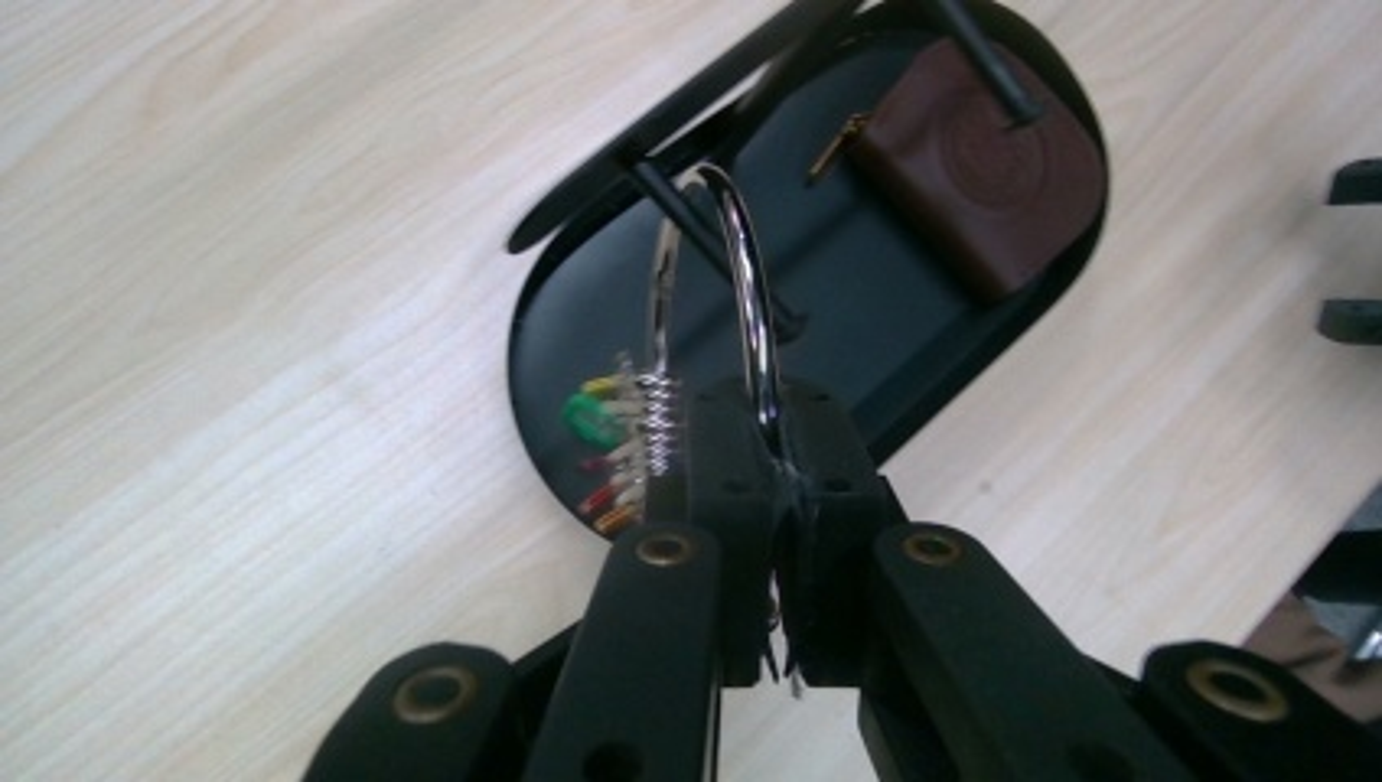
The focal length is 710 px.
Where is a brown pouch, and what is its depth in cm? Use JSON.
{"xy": [995, 187], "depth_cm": 30.5}
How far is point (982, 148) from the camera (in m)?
0.30
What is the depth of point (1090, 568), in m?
0.33
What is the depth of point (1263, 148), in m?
0.38
